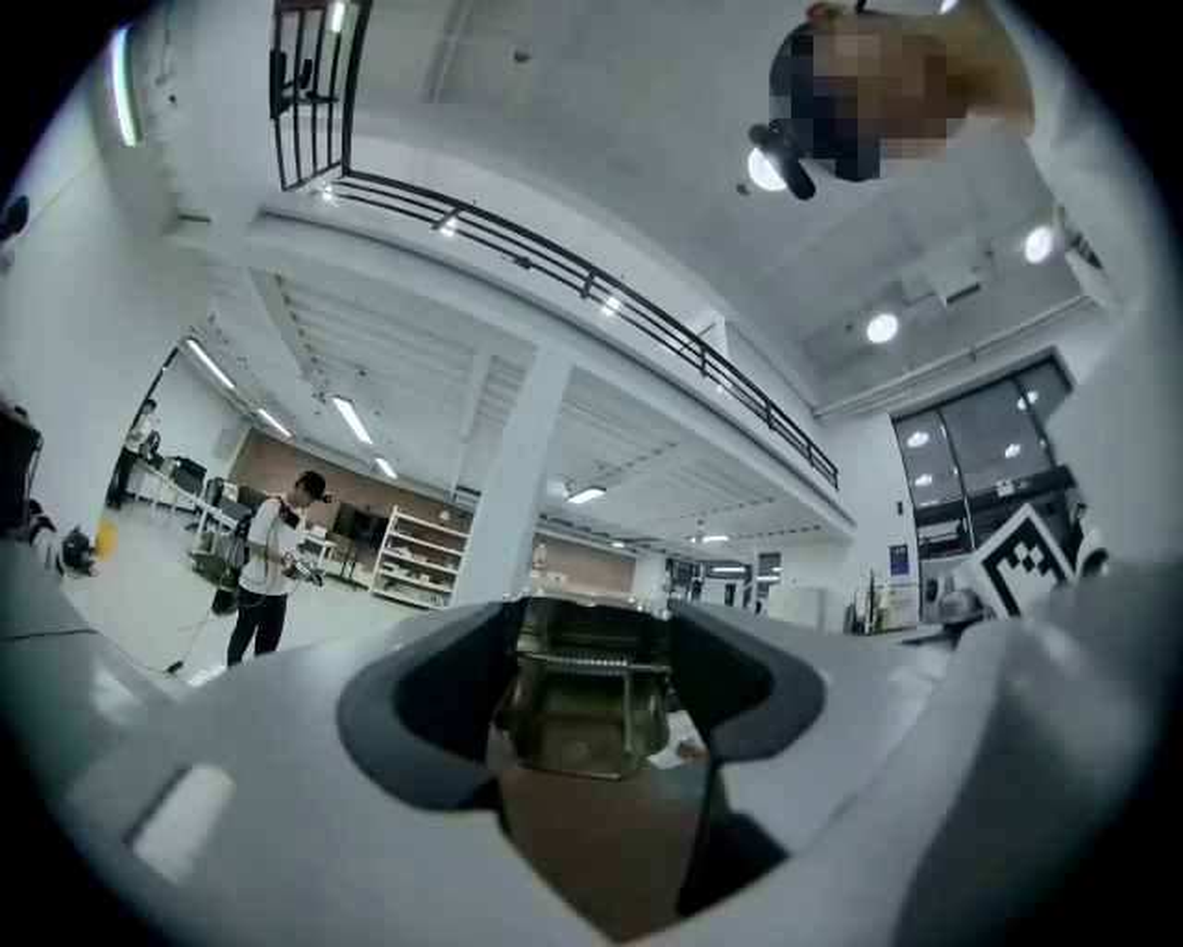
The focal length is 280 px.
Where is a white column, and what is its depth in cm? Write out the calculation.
Location: (516, 474)
Edges: (488, 469), (545, 485)
Size in the image = sqrt((545 - 488)**2 + (485 - 469)**2) = 59 px
Actual size ~ 26.5 cm
Distance = focal length * actual size / size in the image = 280 * 26.5 / 59 = 125.8 cm
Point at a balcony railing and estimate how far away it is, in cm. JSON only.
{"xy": [555, 259], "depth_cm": 189.0}
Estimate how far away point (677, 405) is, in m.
1.806
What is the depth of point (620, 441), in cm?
266.7
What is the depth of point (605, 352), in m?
1.608
